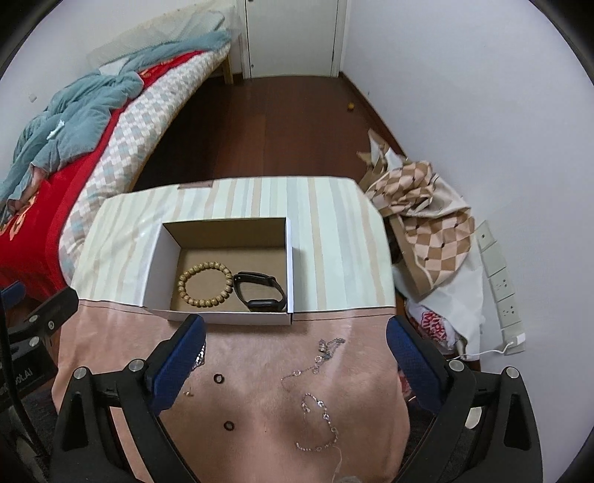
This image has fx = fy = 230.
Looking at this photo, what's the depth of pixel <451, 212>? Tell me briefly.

From the lens, pixel <451, 212> is about 0.570 m away.

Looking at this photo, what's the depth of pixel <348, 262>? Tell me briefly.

Measured from the camera, pixel <348, 262> is 0.319 m away.

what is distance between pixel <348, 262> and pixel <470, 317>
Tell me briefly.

Straight-line distance, pixel <348, 262> to pixel <470, 317>: 0.477 m.

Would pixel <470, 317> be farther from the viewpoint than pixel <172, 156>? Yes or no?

no

